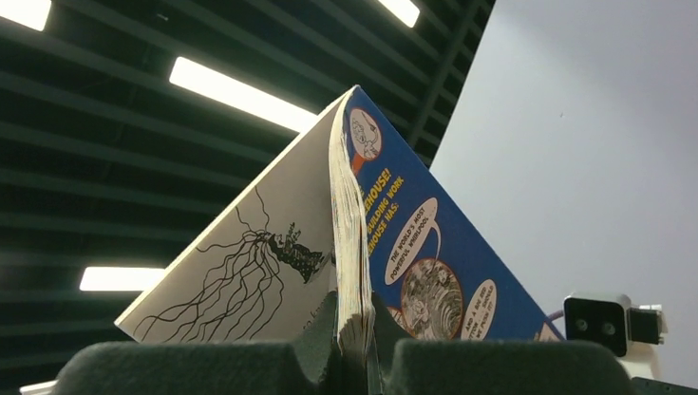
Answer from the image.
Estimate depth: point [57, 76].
It's about 209 cm away.
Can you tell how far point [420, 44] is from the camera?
Its depth is about 312 cm.
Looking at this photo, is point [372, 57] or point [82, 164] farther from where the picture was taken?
Point [372, 57], I'd say.
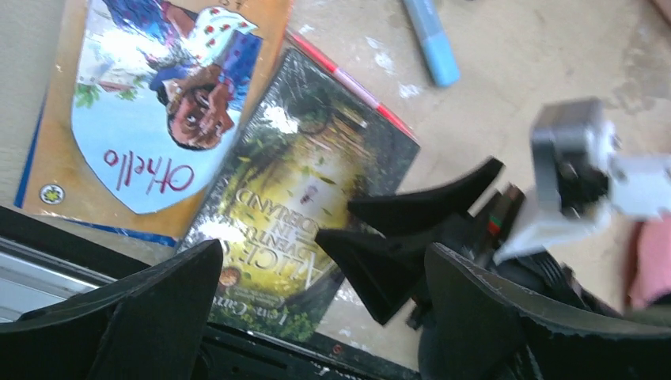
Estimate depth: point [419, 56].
It's about 32 cm away.
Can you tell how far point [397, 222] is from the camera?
Its depth is about 27 cm.
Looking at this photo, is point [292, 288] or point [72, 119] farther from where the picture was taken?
Point [292, 288], I'd say.
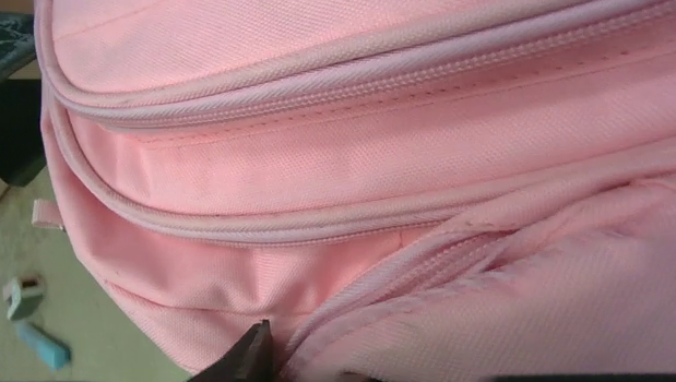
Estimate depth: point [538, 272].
It's about 8 cm away.
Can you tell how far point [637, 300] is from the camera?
Its depth is about 8 cm.
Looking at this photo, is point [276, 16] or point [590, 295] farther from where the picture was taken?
Point [276, 16], I'd say.
